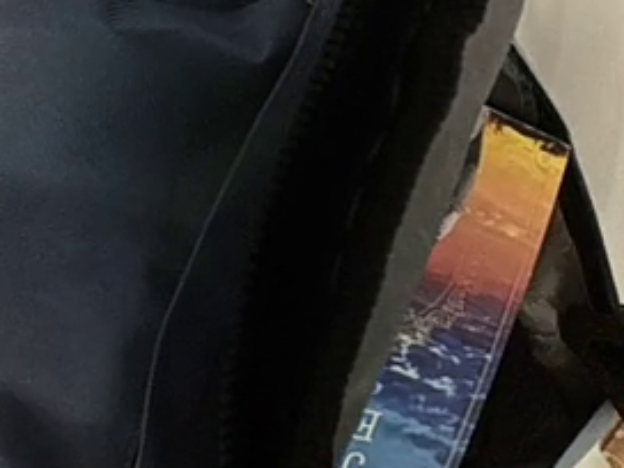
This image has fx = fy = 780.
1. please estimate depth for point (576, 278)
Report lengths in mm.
Around 360 mm
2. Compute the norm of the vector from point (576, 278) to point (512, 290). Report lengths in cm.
Around 4.8 cm
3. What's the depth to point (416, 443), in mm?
Around 323 mm
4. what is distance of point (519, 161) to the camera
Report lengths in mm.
Around 329 mm
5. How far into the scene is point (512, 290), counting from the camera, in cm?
Around 33.3 cm
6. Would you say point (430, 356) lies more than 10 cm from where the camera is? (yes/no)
Yes
